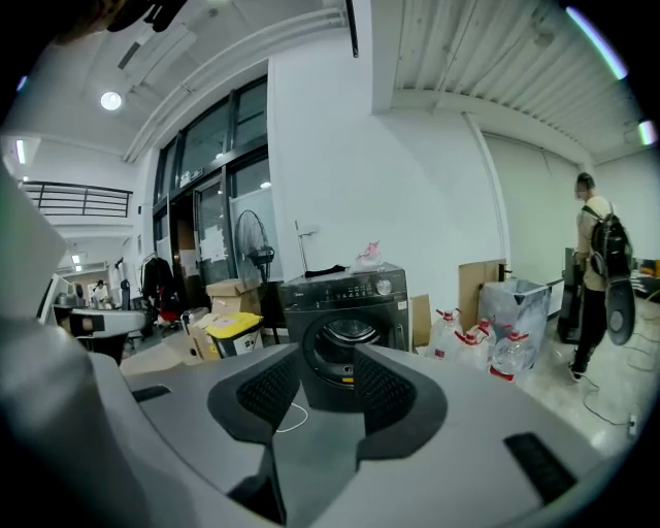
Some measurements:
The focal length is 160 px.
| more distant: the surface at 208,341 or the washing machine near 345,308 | The surface at 208,341 |
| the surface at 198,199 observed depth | 2.07 m |
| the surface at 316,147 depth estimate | 1.35 m |
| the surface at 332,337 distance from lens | 1.06 m |
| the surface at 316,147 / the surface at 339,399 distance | 2.09 m |
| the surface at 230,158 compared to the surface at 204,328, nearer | The surface at 204,328 |
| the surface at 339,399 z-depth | 0.76 m |
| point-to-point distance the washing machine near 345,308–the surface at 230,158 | 2.60 m |
